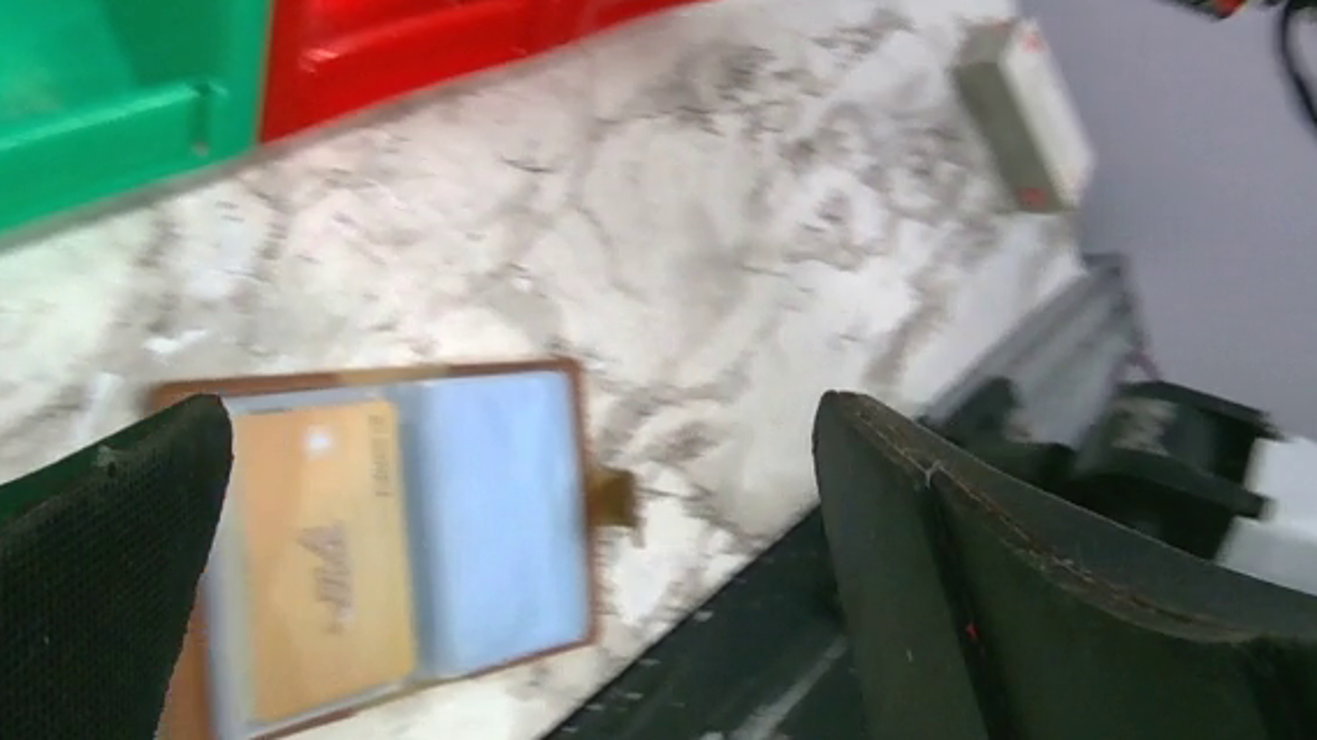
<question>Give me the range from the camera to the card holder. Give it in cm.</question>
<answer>It's 32.0 centimetres away.</answer>
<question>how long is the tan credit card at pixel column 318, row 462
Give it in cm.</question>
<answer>Estimated 8.6 centimetres.</answer>
